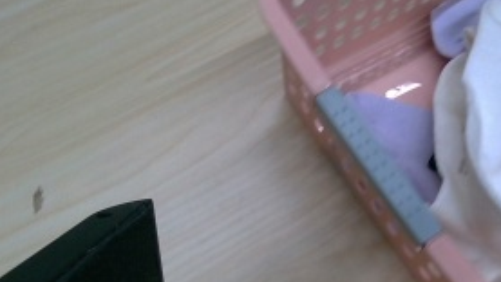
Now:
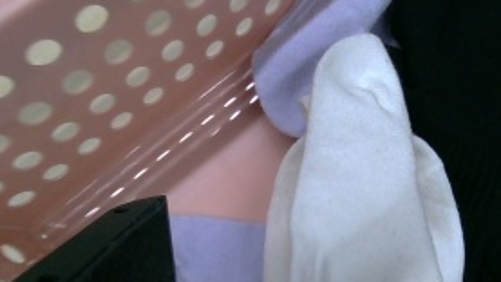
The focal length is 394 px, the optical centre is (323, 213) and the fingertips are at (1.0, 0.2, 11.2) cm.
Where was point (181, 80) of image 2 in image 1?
[389, 20]
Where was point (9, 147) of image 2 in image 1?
[327, 16]
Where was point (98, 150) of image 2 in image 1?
[357, 39]
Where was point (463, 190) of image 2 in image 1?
out of view
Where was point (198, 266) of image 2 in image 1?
[384, 123]
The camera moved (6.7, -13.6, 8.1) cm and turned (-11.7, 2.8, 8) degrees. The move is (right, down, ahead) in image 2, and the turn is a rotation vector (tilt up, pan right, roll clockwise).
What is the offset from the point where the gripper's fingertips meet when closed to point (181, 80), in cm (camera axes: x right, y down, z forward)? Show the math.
In image 1: (389, 20)
Lens distortion: small
Corrected for the turn = (389, 20) rotated by (11.7, -2.8, -8) degrees = (340, -98)
Shift in y = -98 - 80 = -178 px
Pixels from centre = -98 - 213 = -311 px
Depth = (focal length * move down - pixels from centre * move ahead) / shift = (394 * (-13.6) - (-311) * 8.1) / (-178) = (-5358.4 - (-2519.1)) / (-178) = -2839.3 / (-178) = 16.0 cm
Right of the camera = (x - centre x) * depth / focal length = (181 - 323) * 16.0 / 394 = -5.8 cm
Down from the camera = (y - centre y) * depth / focal length = (80 - 213) * 16.0 / 394 = -5.4 cm
From the fingertips = (right, down, depth) - fingertips = (-5.8, -5.4, 16.0) - (1.0, 0.2, 11.2) = (-6.8, -5.6, 4.8) cm
Between the fingers? no
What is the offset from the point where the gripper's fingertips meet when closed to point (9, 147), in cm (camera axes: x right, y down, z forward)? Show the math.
In image 1: (327, 16)
Lens distortion: small
Corrected for the turn = (327, 16) rotated by (11.7, -2.8, -8) degrees = (269, -95)
Shift in x = 269 - 9 = 260 px
Pixels from centre = 269 - 323 = -54 px
Depth = (focal length * move right - pixels from centre * move ahead) / shift = (394 * 6.7 - (-54) * 8.1) / 260 = (2639.8 - (-437.4)) / 260 = 3077.2 / 260 = 11.8 cm
Right of the camera = (x - centre x) * depth / focal length = (9 - 323) * 11.8 / 394 = -9.4 cm
Down from the camera = (y - centre y) * depth / focal length = (147 - 213) * 11.8 / 394 = -2.0 cm
From the fingertips = (right, down, depth) - fingertips = (-9.4, -2.0, 11.8) - (1.0, 0.2, 11.2) = (-10.4, -2.2, 0.6) cm
Between the fingers? no
